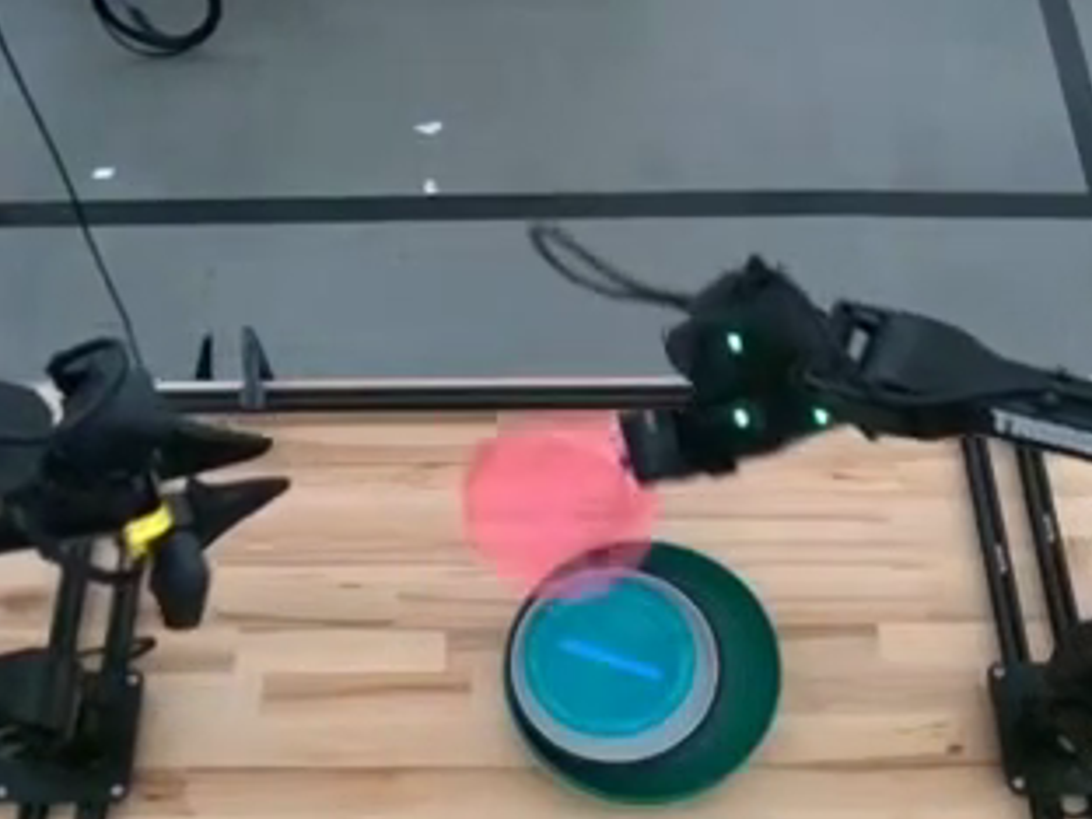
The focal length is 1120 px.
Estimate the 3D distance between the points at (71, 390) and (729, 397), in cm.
44.6
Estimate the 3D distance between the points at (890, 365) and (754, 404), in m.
0.116
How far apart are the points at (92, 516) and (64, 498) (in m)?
0.018
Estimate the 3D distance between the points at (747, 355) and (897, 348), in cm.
9.7
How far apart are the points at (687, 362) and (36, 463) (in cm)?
44.3
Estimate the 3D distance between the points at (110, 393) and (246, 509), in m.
0.121
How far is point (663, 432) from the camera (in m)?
0.801
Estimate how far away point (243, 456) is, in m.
0.705
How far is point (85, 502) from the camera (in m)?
0.614
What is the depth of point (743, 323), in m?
0.731
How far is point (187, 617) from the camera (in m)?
0.622
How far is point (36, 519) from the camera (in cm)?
60.3
